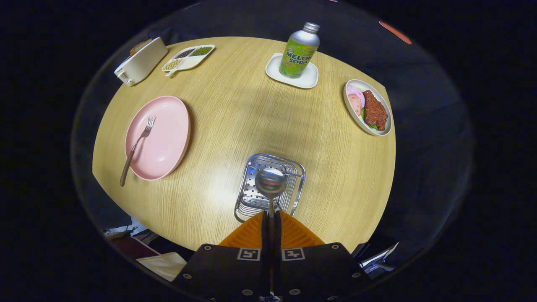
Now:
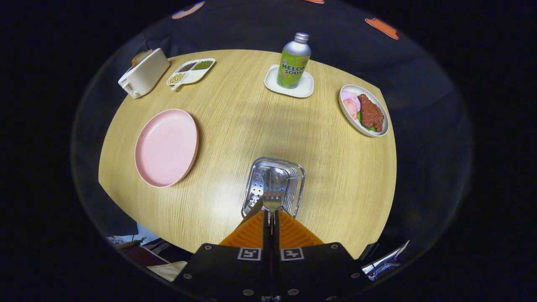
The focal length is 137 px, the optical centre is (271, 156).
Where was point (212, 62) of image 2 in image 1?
[211, 48]
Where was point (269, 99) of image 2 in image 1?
[270, 87]
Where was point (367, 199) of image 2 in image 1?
[363, 199]
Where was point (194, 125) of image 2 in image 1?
[186, 113]
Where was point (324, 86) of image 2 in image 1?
[329, 78]
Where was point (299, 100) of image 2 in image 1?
[301, 90]
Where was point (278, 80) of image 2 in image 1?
[280, 68]
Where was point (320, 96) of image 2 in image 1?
[324, 88]
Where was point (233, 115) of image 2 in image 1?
[229, 103]
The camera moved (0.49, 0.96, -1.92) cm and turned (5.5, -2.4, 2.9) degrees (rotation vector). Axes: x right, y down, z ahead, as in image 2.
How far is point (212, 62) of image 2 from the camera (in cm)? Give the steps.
Same point in image 1: (211, 48)
Lens distortion: too large to triangulate
Depth by eye ≈ 32.3 cm
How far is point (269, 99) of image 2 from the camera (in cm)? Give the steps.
Same point in image 1: (270, 87)
Lens distortion: too large to triangulate
Depth by eye ≈ 31.7 cm
